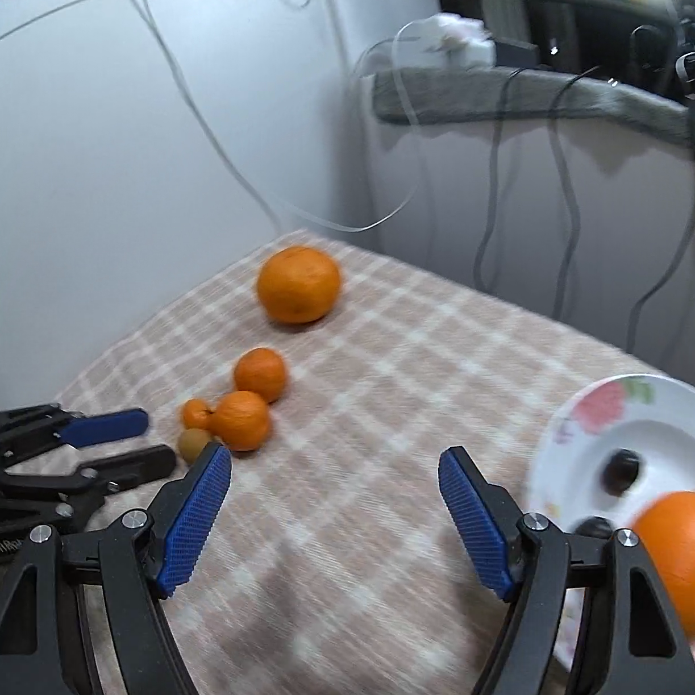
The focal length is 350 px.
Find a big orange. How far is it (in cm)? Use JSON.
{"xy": [299, 281], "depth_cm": 26.6}
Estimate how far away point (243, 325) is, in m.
0.316
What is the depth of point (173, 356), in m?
0.302
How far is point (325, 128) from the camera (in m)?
0.421
